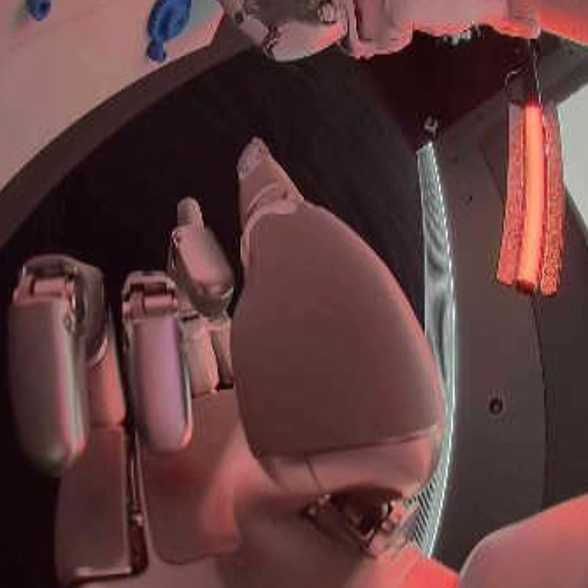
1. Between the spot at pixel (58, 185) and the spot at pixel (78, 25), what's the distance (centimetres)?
18.8 cm.
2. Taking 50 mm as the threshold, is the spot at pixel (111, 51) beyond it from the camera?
Yes.
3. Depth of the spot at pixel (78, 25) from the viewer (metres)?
0.078 m.
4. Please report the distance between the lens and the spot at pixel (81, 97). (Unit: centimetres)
13.5 cm.
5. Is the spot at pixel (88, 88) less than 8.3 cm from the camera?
No.
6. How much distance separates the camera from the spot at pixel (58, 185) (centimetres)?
19.0 cm.
